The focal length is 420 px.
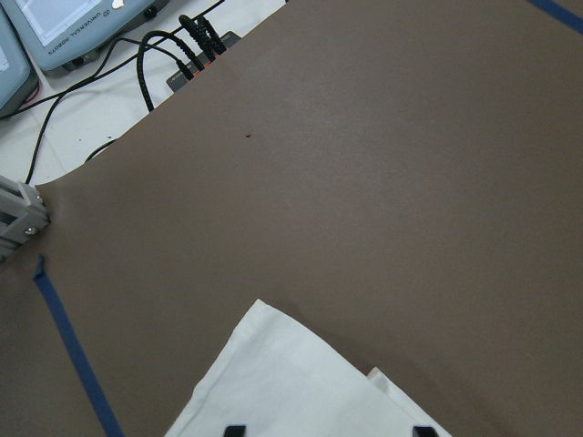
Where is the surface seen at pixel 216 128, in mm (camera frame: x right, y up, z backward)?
(-59, 68, -325)

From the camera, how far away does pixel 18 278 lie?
0.319 m

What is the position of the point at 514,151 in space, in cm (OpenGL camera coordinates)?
(13.8, 4.1, -26.2)

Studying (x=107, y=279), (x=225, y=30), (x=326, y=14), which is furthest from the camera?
(x=225, y=30)

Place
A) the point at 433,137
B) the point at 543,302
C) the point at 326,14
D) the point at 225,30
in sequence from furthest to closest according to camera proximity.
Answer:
1. the point at 225,30
2. the point at 326,14
3. the point at 433,137
4. the point at 543,302

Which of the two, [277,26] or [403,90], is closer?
[403,90]

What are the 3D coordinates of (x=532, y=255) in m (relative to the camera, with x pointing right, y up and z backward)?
(0.136, -0.022, -0.239)

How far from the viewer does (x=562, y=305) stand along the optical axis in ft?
0.742

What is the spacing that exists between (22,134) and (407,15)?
0.475m

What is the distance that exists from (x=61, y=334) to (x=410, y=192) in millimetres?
258

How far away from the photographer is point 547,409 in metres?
0.211

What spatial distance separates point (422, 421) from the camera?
0.221 meters

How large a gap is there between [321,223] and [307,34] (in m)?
0.161

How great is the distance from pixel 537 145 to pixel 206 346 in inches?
9.52

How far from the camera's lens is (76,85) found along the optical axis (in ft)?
1.699

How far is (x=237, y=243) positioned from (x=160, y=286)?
61mm

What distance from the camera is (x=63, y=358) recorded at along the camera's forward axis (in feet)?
0.944

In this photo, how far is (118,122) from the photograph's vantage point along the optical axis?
0.492 meters

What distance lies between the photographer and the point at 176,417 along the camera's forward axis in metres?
0.256

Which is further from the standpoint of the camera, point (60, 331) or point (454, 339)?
point (60, 331)

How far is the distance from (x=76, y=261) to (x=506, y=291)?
29.0 centimetres

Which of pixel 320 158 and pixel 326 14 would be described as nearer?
pixel 320 158

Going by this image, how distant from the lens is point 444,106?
0.284 metres
